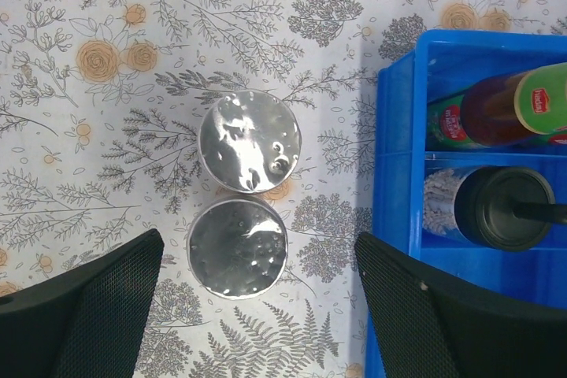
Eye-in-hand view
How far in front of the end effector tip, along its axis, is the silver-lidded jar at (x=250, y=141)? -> 5.6 cm
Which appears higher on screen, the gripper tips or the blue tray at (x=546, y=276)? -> the gripper tips
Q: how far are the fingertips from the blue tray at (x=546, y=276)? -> 35.9 cm
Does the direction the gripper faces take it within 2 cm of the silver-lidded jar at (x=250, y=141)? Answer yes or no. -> yes
